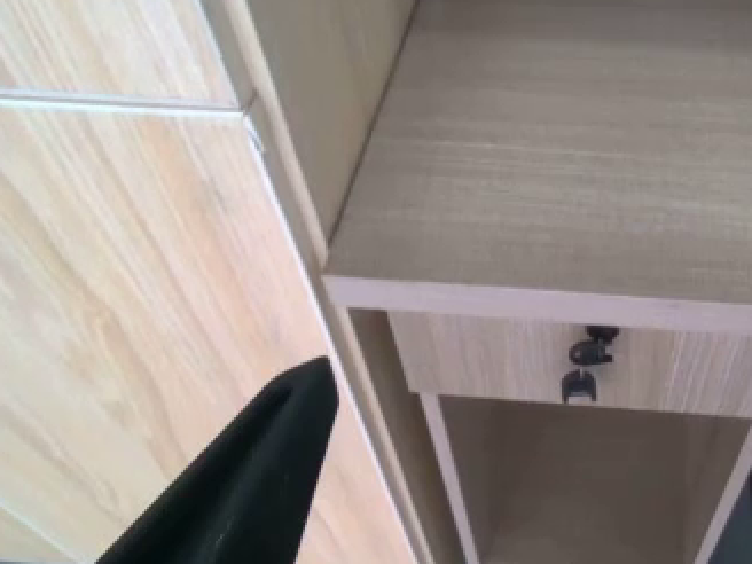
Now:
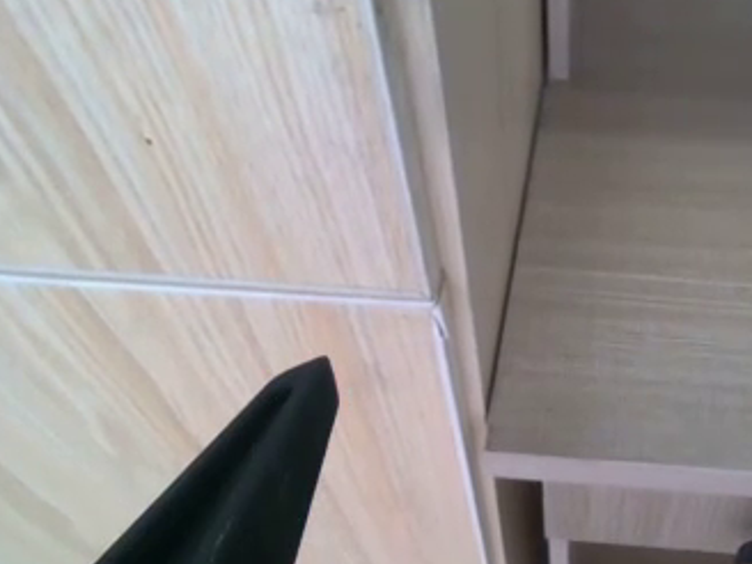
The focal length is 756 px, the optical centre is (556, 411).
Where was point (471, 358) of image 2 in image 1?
[299, 183]
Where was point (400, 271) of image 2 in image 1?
[208, 79]
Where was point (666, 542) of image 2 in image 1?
[515, 392]
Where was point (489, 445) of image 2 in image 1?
[326, 270]
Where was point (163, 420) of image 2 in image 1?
[46, 252]
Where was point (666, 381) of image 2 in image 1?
[487, 224]
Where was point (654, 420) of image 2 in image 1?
[472, 253]
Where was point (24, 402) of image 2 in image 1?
out of view
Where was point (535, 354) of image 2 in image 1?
[377, 203]
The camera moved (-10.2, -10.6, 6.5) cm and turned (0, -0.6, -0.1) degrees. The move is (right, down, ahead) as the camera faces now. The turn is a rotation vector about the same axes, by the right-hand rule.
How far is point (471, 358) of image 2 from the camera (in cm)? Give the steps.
Match in image 1: (299, 183)
Lens distortion: small
Corrected for the turn = (299, 183) rotated by (0, 0.6, 0.1) degrees = (308, 183)
Shift in y = 183 - 358 = -175 px
Pixels from centre = 183 - 411 = -228 px
Depth = (focal length * move down - pixels from centre * move ahead) / shift = (756 * (-10.6) - (-228) * 6.5) / (-175) = (-8013.6 - (-1482)) / (-175) = -6531.6 / (-175) = 37.3 cm
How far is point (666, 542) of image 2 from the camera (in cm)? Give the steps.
Match in image 1: (515, 392)
Lens distortion: small
Corrected for the turn = (515, 392) rotated by (0, 0.6, 0.1) degrees = (523, 392)
Shift in y = 392 - 542 = -150 px
Pixels from centre = 392 - 411 = -19 px
Depth = (focal length * move down - pixels from centre * move ahead) / shift = (756 * (-10.6) - (-19) * 6.5) / (-150) = (-8013.6 - (-123.5)) / (-150) = -7890.1 / (-150) = 52.6 cm
